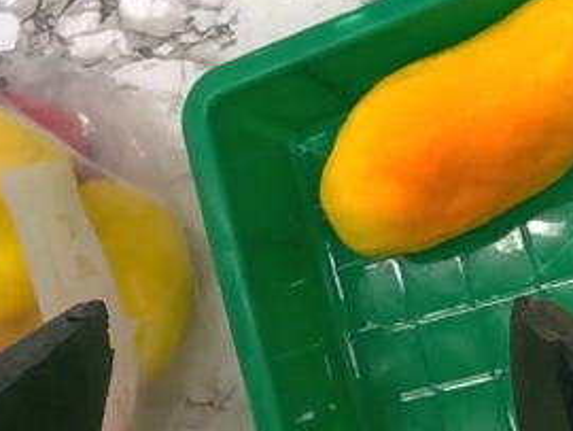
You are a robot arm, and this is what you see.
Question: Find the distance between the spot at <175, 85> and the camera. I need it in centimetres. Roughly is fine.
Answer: 38 centimetres.

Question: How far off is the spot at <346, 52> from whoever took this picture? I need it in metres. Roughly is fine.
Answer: 0.28 metres.

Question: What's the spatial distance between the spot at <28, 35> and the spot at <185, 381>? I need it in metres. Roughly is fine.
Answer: 0.19 metres.

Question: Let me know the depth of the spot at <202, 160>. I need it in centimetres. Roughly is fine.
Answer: 30 centimetres.

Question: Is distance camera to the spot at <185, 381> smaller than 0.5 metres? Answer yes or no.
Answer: Yes.

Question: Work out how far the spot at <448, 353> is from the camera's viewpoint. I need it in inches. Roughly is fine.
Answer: 12 inches.

